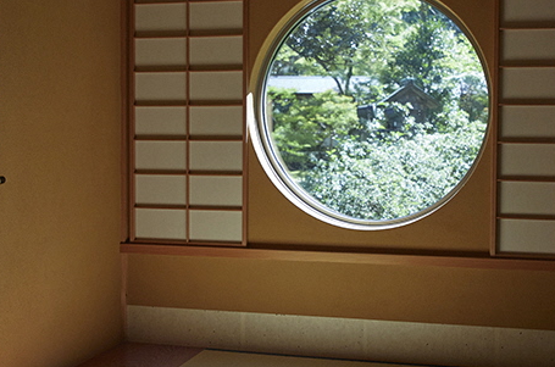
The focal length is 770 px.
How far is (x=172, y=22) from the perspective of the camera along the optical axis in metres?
4.03

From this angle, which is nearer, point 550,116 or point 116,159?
point 550,116

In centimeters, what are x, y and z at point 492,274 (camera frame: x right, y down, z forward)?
(103, 44, 360)

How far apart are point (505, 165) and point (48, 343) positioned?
2.25 meters

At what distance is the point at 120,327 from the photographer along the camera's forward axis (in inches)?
164

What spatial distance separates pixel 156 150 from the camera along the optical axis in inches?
161

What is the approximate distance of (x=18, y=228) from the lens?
10.8ft

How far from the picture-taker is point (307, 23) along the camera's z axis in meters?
6.17

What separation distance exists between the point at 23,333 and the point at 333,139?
347cm

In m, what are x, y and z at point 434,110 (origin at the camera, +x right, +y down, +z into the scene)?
(1.23, -0.57, 5.89)

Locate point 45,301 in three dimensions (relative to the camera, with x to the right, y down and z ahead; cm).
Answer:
(-103, 53, 351)

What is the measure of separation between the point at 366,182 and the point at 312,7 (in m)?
2.53

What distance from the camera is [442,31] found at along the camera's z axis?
5.89 metres

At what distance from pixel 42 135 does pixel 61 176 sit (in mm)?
241

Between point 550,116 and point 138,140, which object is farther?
point 138,140

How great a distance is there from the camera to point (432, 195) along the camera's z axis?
6100 millimetres

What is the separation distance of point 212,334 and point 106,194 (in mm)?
908

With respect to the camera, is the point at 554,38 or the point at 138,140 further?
the point at 138,140

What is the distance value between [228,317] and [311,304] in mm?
450

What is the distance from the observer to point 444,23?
5.90 m

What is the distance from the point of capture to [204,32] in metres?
3.98
